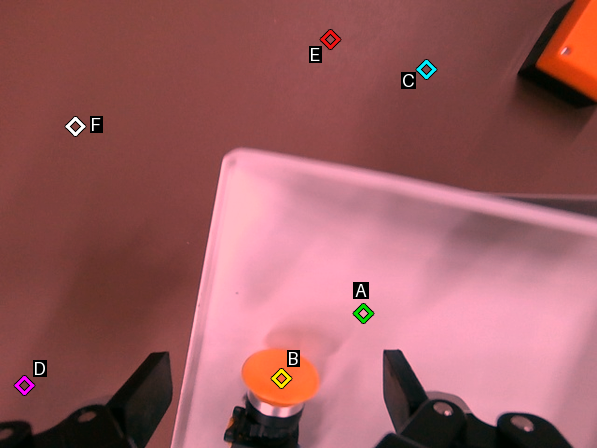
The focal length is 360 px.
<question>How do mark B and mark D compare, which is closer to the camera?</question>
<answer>mark B</answer>
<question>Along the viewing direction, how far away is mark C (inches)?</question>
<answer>15 inches</answer>
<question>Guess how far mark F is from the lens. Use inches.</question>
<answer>15 inches</answer>
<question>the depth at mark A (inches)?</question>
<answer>8 inches</answer>
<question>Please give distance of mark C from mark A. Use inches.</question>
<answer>12 inches</answer>
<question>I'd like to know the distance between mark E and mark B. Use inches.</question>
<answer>13 inches</answer>
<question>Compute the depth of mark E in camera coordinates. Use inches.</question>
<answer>15 inches</answer>
